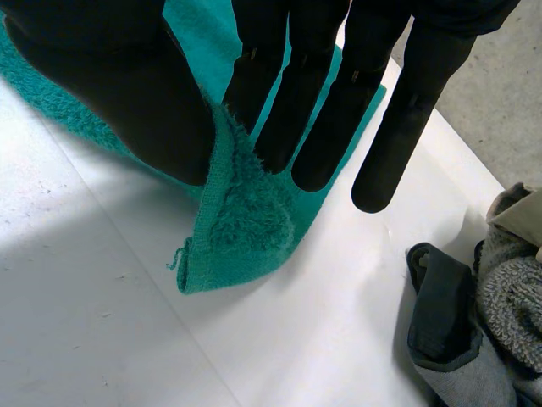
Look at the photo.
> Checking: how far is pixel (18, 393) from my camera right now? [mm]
105 mm.
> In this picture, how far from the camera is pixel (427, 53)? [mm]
103 mm.
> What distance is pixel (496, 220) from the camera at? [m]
0.230 m.
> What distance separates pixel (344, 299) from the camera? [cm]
19.9 cm.
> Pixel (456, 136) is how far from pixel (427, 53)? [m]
0.485 m.
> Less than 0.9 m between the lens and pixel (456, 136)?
Yes.
